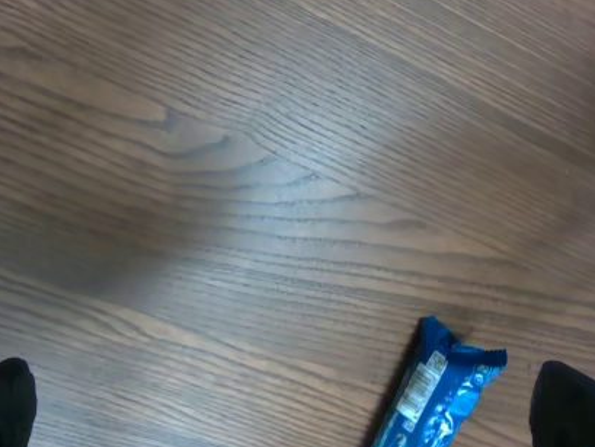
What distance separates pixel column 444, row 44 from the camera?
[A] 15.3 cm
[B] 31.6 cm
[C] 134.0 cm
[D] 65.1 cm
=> [B]
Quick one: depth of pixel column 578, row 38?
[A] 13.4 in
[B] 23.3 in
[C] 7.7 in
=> [A]
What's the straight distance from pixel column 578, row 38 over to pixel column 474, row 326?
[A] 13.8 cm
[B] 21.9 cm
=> [B]
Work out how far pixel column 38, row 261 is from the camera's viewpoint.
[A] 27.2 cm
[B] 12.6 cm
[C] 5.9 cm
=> [A]
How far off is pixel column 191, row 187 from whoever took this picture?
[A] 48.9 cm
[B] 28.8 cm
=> [B]
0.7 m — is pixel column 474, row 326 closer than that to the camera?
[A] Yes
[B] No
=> [A]
